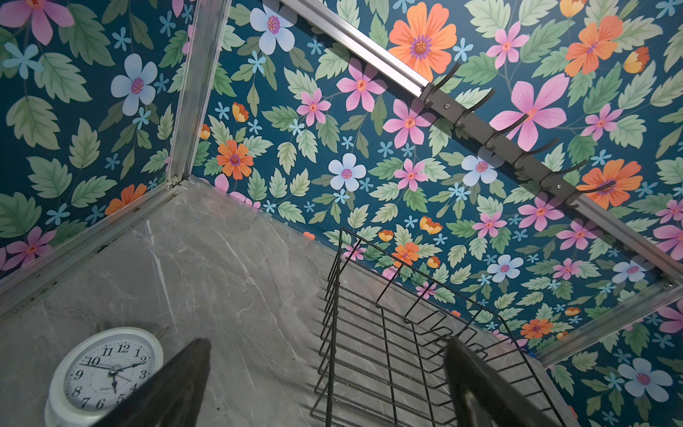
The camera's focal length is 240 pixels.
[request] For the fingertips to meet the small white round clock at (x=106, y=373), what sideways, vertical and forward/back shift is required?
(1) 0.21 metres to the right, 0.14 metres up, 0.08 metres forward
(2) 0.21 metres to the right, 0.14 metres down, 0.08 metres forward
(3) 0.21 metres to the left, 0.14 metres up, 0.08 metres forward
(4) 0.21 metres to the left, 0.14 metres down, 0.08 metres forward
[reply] 4
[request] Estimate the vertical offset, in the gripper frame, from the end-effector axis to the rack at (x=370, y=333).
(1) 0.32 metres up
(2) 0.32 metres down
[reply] 2
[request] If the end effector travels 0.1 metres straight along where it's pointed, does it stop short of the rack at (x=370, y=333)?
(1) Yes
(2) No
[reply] 1
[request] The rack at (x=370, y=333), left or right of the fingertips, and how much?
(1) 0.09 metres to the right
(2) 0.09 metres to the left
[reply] 1
